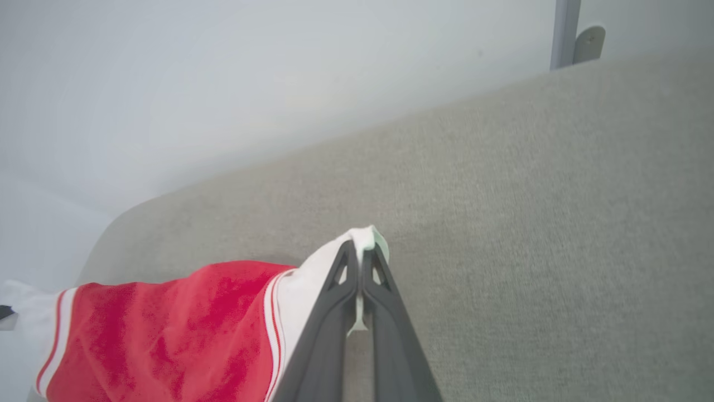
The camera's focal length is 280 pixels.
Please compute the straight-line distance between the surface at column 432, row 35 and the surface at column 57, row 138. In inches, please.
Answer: Approximately 33.4 inches.
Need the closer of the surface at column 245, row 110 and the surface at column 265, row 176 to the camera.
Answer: The surface at column 265, row 176.
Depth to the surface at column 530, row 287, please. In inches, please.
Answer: Approximately 7.9 inches.
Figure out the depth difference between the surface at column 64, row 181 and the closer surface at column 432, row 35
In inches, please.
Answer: Approximately 13.9 inches.
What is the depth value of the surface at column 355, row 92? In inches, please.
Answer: Approximately 19.8 inches.
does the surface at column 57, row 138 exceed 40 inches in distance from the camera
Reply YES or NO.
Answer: NO.
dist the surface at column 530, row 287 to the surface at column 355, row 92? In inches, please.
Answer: Approximately 16.5 inches.
